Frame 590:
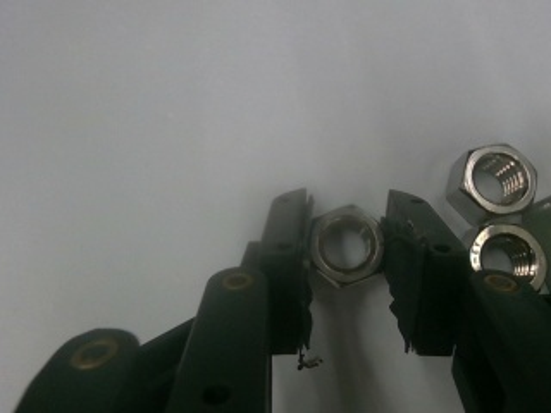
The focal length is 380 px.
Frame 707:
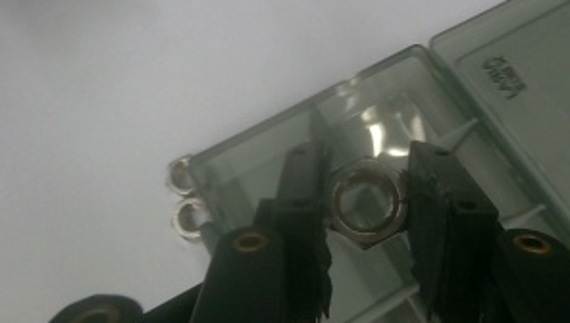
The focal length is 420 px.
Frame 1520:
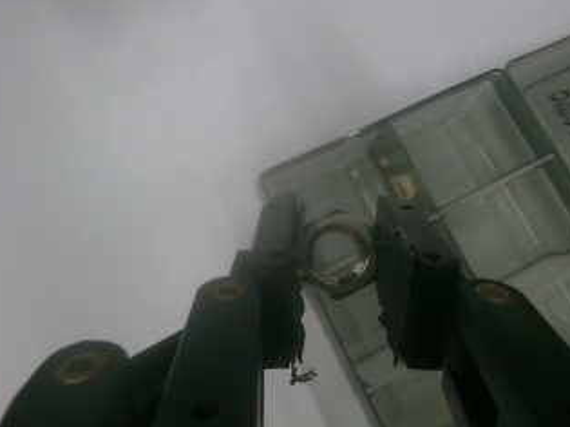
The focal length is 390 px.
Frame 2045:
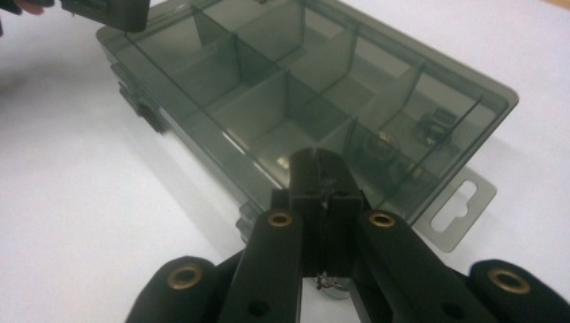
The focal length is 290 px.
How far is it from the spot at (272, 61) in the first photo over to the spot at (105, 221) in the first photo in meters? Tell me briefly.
Approximately 0.076 m.

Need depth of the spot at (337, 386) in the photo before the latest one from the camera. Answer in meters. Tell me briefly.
I'd say 0.194 m.

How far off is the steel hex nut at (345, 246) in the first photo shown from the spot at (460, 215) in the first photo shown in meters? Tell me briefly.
Looks like 0.042 m.

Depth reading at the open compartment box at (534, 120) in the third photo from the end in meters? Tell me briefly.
That's 0.211 m.

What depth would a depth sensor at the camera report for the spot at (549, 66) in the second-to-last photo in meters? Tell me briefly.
Roughly 0.203 m.

